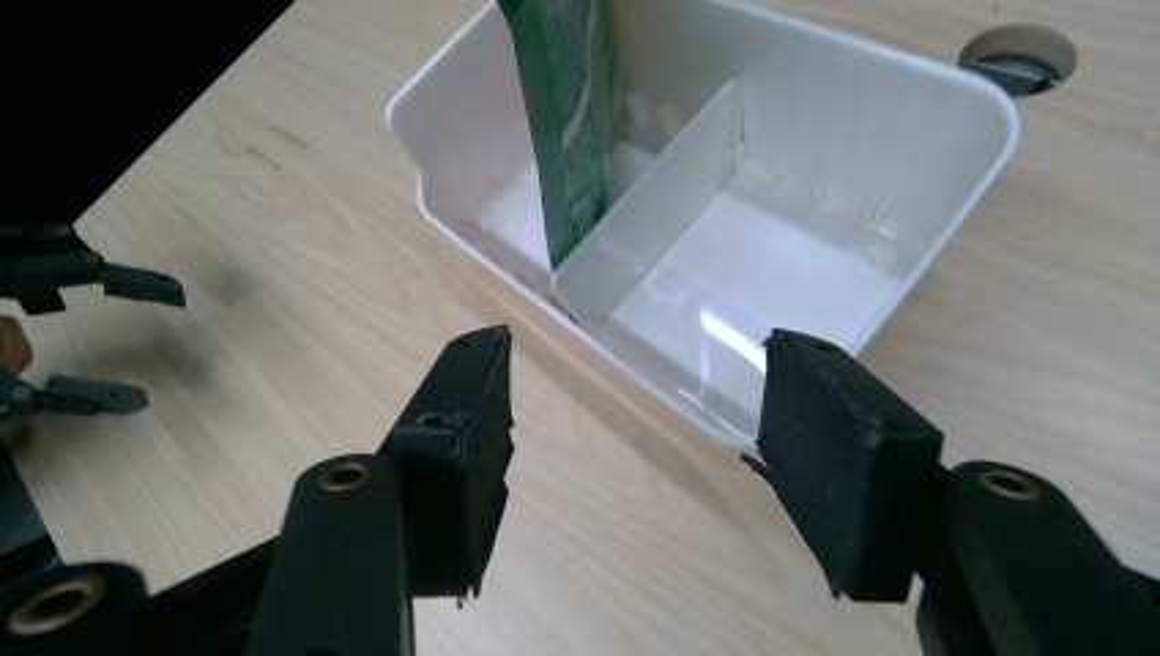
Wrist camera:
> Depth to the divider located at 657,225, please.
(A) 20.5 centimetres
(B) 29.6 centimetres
(B) 29.6 centimetres
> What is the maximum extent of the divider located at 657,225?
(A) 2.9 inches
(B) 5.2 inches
(B) 5.2 inches
